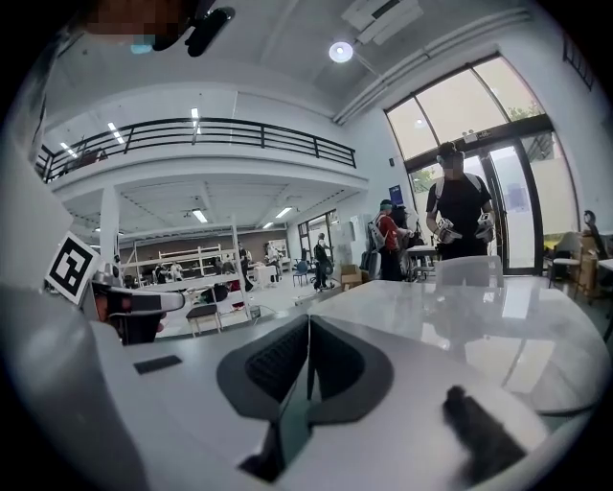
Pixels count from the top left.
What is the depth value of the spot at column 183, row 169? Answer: 175.8 cm
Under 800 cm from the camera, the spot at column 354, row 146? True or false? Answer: true
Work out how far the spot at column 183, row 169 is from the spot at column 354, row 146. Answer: 455.0 cm
